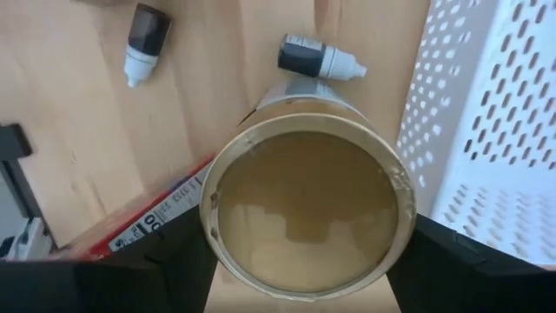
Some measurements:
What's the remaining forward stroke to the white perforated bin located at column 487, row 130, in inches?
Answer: That'd be 2.5 in.
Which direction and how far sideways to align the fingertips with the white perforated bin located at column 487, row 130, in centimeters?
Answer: Roughly 11.4 cm right.
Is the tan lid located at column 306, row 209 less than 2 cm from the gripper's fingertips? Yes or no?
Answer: no
